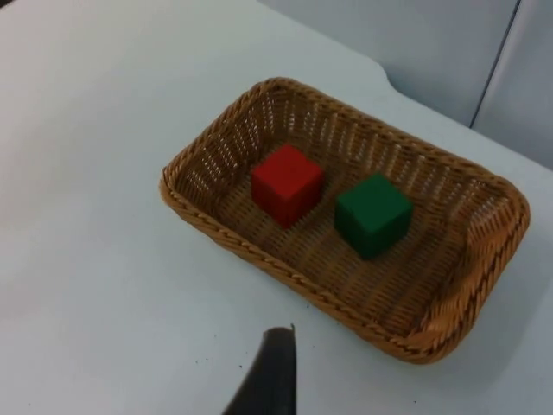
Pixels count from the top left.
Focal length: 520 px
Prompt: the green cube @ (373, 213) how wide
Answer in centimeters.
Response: About 6.8 centimeters.

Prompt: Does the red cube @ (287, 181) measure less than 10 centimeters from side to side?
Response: Yes.

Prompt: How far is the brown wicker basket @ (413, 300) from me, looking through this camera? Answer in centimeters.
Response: About 46.7 centimeters.

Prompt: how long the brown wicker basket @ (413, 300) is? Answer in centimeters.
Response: About 29.1 centimeters.

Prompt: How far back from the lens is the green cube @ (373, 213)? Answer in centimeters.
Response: About 45.7 centimeters.

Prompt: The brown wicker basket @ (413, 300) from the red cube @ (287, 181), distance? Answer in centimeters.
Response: About 15.4 centimeters.

